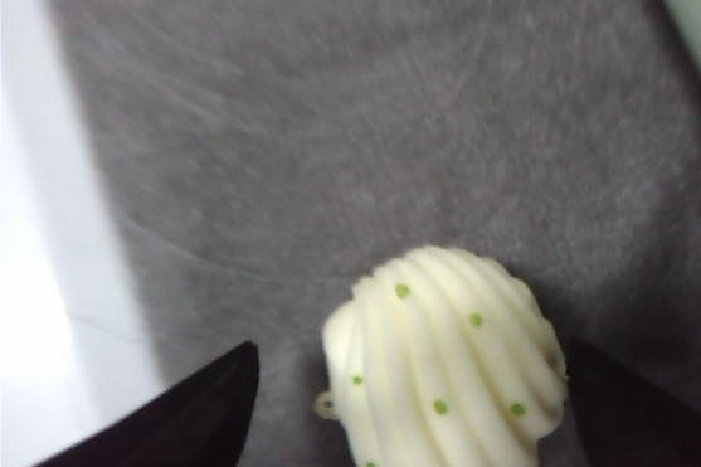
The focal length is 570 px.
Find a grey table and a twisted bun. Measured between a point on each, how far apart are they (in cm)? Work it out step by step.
Grey table: at (379, 112), depth ≈ 15.6 cm
Twisted bun: at (441, 395), depth ≈ 10.8 cm
Gap in the image plane ≈ 6.5 cm
Depth gap = 15.6 - 10.8 = 4.8 cm
Distance = √(gap in the image plane² + depth gap²) = √(6.5² + 4.8²) = 8.1 cm
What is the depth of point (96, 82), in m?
0.155
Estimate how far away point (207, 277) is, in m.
0.147
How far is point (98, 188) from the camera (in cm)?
15.0
